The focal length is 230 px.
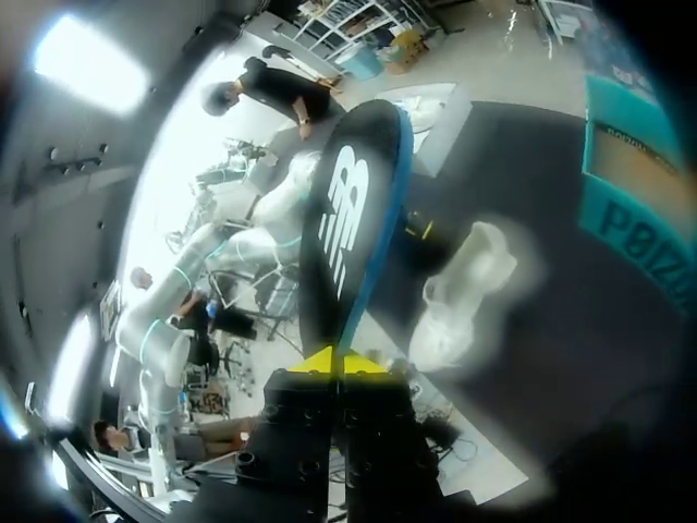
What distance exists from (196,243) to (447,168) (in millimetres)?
714

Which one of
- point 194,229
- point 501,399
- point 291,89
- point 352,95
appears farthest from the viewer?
point 352,95

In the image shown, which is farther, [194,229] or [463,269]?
[194,229]

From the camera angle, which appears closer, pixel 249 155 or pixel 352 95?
pixel 249 155

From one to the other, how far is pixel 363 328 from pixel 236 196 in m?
4.180

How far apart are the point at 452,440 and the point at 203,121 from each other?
16.713ft

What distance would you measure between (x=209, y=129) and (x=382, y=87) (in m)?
3.064

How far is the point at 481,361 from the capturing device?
0.328 m

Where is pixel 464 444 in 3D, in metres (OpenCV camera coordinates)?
(0.567, 0.826, 0.697)

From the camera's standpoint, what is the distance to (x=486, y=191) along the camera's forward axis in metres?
0.411

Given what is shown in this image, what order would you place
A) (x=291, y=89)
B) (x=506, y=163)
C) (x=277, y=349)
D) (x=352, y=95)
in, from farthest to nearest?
(x=352, y=95), (x=277, y=349), (x=291, y=89), (x=506, y=163)

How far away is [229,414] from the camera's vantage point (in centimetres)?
309.0

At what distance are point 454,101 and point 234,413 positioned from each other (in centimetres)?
429.7

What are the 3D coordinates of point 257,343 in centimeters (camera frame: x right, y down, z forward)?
(-108.8, 103.5, 273.1)

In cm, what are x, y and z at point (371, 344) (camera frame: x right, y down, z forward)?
(20.2, 53.3, 144.6)

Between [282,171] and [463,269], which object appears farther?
[282,171]

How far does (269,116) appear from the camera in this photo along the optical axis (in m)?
3.736

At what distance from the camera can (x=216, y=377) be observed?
3.337 m

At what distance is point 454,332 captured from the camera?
1.032ft

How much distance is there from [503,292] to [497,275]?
0.160 feet

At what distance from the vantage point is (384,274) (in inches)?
22.30

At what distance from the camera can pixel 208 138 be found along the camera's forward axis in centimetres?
323.8

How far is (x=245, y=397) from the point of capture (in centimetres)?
270.1
